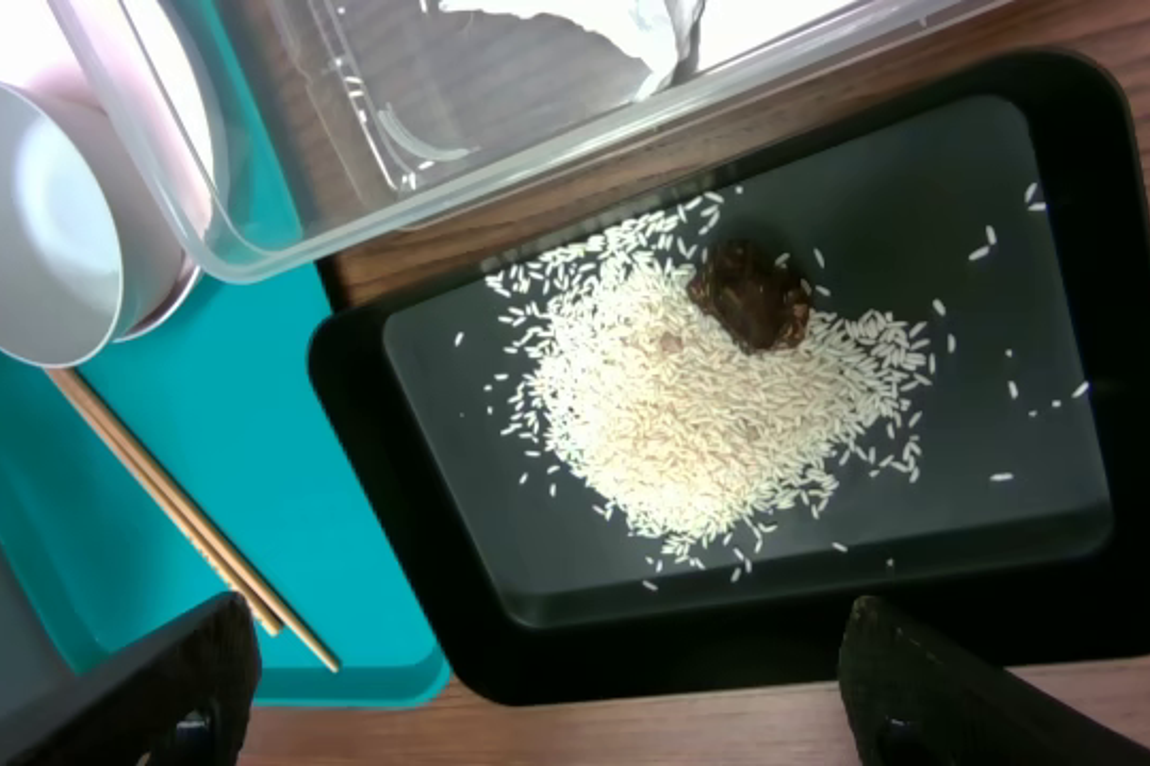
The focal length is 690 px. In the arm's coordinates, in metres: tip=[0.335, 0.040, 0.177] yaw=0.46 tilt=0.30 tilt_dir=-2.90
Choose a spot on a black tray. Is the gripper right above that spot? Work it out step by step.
Black tray: at (1055, 571)
Where the gripper would land: (690, 309)
Error right in the image ≈ 0.138 m
Error up in the image ≈ -0.087 m
Image right, in the arm's axes = (cos(yaw), sin(yaw)) = (cos(0.46), sin(0.46)) = (0.896, 0.444)
Image up, in the arm's axes = (-sin(yaw), cos(yaw)) = (-0.444, 0.896)
Move = error right × image right + error up × image up = 0.138 × (0.896, 0.444) + (-0.087) × (-0.444, 0.896) = (0.162, -0.017) m
Goal = tip + move = (0.335, 0.040) + (0.162, -0.017) = (0.497, 0.023) m
Length of the move = √(0.162² + (-0.017)²) = 0.163 m
Lined up (within 0.02 m)? 0.163 ≥ 0.02, so no
